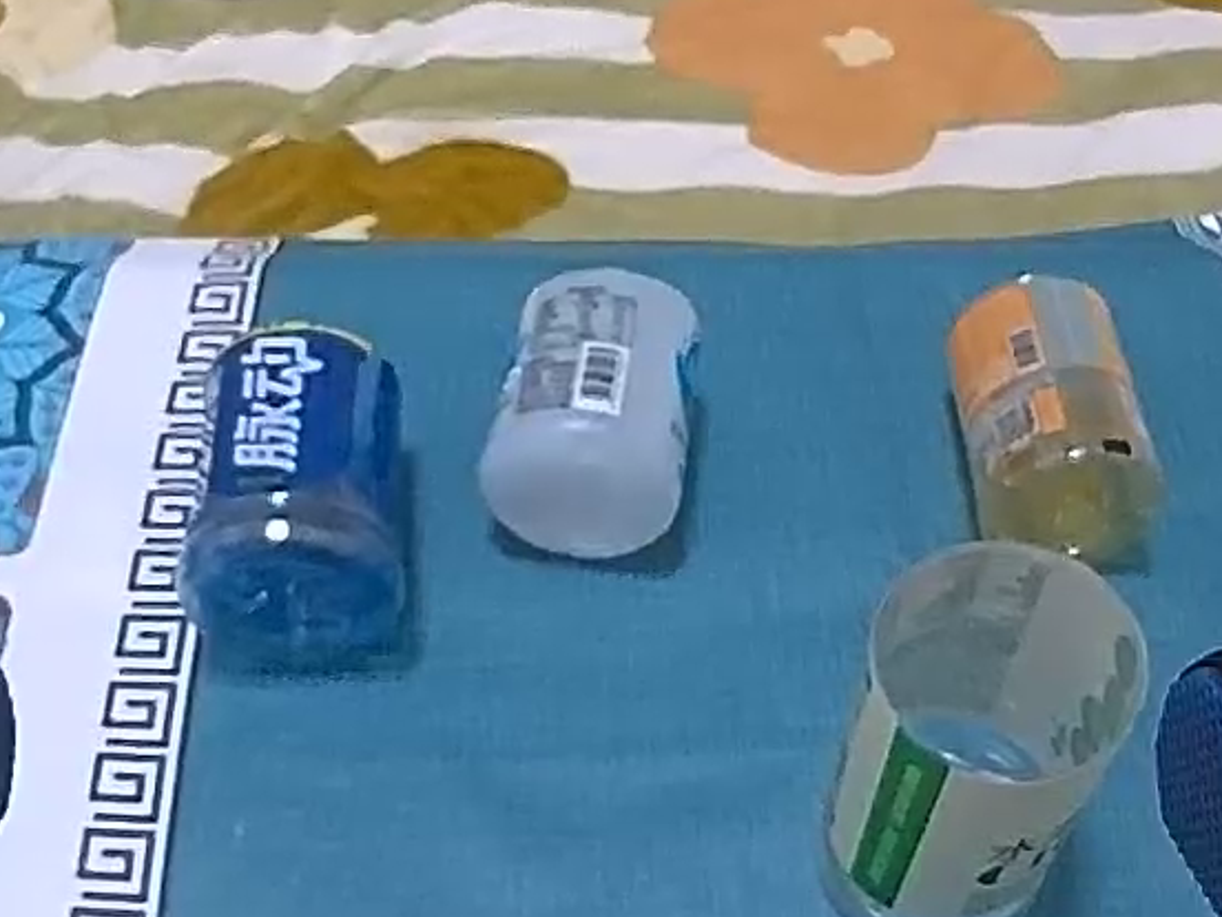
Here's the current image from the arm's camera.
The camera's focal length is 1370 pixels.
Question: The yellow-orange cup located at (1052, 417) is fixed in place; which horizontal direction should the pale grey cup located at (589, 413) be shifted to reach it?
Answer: right

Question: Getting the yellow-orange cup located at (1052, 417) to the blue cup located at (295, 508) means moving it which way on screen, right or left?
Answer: left

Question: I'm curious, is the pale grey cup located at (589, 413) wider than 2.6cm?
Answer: yes

